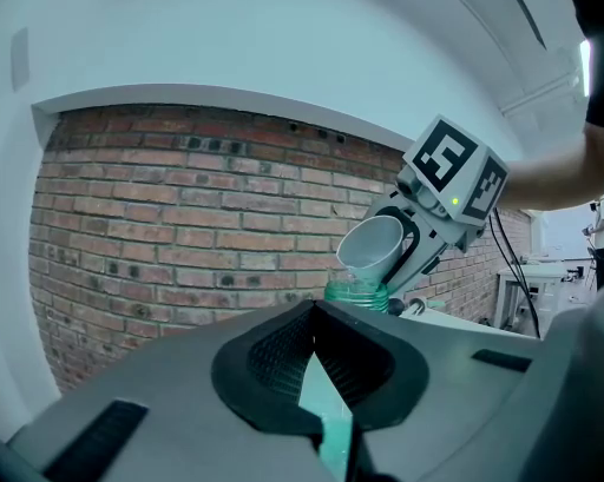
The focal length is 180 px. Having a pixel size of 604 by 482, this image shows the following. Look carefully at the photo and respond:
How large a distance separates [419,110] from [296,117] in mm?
573

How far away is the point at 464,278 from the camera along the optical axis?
2.852 feet

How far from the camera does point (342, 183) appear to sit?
0.611m

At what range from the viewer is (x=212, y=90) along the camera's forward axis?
357 millimetres

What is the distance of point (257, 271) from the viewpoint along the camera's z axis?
0.531 m

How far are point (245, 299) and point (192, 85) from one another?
0.626m

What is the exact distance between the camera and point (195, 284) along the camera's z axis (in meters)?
0.481

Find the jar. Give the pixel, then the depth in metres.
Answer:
(358, 295), 0.163 metres

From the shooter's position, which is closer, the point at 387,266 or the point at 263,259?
the point at 387,266

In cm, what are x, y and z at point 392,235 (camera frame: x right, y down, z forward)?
(10.6, -0.5, 19.6)

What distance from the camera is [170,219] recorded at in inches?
18.04

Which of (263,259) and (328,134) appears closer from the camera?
(263,259)

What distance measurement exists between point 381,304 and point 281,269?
413 millimetres

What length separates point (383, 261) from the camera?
0.166m

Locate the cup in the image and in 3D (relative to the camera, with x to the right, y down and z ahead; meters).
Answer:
(371, 246), at (0.086, 0.009, 0.215)

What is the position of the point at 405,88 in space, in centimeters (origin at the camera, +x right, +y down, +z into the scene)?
(45.5, -66.3, 54.3)

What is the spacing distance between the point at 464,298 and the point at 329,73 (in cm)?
140.5

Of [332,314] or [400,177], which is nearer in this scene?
[332,314]

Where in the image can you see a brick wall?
(196, 223)

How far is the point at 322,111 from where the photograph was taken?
0.453 metres
